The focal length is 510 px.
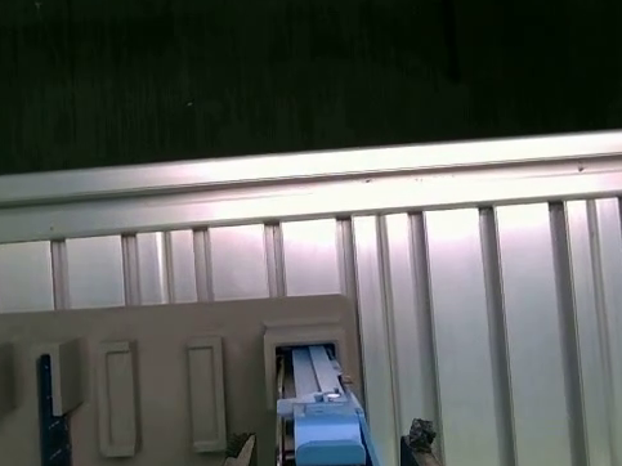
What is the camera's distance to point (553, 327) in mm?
284

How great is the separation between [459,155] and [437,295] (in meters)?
0.079

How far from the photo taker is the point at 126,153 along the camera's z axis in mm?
1097

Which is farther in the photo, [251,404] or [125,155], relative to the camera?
[125,155]

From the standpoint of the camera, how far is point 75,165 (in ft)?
3.583

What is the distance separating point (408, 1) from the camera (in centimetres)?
113.2

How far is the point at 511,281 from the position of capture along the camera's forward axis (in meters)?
0.285

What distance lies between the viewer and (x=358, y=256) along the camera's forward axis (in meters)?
0.282

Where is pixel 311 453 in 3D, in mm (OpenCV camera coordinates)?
(0, 56, 129)

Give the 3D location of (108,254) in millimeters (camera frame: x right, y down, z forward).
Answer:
(-111, 12, 277)

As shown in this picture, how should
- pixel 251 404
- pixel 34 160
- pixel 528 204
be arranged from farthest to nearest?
pixel 34 160 > pixel 528 204 > pixel 251 404

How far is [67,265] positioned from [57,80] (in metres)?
0.986

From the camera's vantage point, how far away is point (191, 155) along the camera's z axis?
1.102 metres

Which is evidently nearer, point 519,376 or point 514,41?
point 519,376

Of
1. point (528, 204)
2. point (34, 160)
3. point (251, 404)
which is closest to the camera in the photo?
point (251, 404)

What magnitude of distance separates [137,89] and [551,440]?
1058mm

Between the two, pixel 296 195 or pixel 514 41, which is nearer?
pixel 296 195

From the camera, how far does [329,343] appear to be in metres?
0.239

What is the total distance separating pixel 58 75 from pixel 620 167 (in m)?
1.129

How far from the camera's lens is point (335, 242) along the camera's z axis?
0.282 metres

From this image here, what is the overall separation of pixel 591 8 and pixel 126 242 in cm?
125.5

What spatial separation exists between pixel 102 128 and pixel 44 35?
0.243m

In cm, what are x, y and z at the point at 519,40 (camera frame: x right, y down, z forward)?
(46.5, -42.9, 114.4)
